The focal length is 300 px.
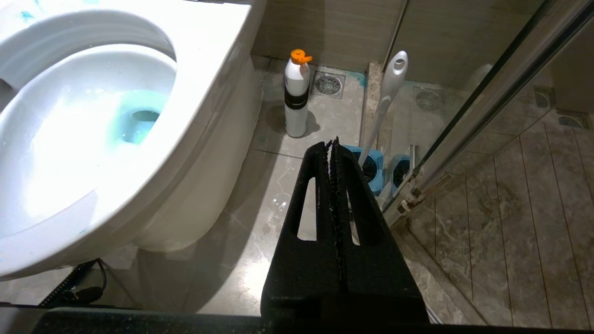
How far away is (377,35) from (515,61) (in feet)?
2.27

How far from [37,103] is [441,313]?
0.87 metres

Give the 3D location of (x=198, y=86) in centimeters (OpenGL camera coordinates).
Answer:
(-13.9, 11.2, -41.4)

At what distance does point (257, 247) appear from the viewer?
71.4 centimetres

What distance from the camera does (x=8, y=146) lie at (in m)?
0.45

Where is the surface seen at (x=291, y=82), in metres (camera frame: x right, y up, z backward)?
(-0.017, 0.193, -0.683)

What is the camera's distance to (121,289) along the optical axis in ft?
2.16

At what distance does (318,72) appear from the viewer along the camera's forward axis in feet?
3.25

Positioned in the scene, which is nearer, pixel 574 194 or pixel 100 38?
pixel 100 38

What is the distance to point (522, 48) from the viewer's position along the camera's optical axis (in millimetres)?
226

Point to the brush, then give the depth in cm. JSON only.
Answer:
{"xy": [385, 97], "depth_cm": 43.4}

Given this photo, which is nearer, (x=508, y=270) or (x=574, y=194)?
(x=508, y=270)

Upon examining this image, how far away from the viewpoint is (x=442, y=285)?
0.67 m

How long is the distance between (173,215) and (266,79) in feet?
1.81

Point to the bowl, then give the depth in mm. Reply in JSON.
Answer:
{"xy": [138, 61], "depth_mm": 539}

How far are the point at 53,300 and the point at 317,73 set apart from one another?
891 millimetres

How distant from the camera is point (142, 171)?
0.35 m

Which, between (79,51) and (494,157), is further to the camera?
(494,157)

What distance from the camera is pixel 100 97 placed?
1.848 feet
